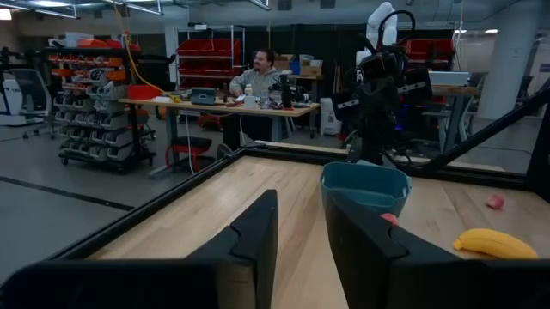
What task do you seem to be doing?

Probably putting toy fruit into a bin

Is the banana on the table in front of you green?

No, the banana on the table is yellow.

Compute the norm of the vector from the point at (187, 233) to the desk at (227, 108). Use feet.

About 6.1ft

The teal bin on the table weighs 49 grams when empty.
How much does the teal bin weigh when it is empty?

The teal bin weighs 49 grams when empty.

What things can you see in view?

Gripper fingers, wooden table, teal bin, banana, small reddish objects, another robot arm, seated person, desks, shelves of bins

